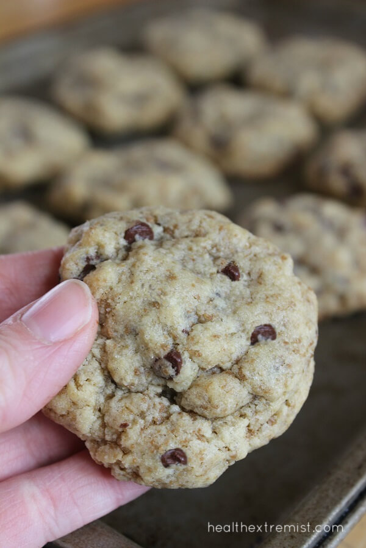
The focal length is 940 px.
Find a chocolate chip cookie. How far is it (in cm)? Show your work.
Location: (186, 344)
Edge pixels: (176, 485), (193, 212)
Apparent size = sqrt((193 - 176)^2 + (485 - 212)^2) = 274 px
Actual size: about 6.1 cm
Depth = focal length * actual size / apparent size = 940 * 6.1 / 274 = 20.9 cm
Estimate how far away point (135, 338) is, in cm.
20.8
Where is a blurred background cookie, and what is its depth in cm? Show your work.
Location: (138, 181)
Edge pixels: (52, 187), (221, 176)
Apparent size = sqrt((221 - 52)^2 + (187 - 176)^2) = 169 px
Actual size: about 6.2 cm
Depth = focal length * actual size / apparent size = 940 * 6.2 / 169 = 34.5 cm
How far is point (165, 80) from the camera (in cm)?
42.3
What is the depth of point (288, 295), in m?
0.216
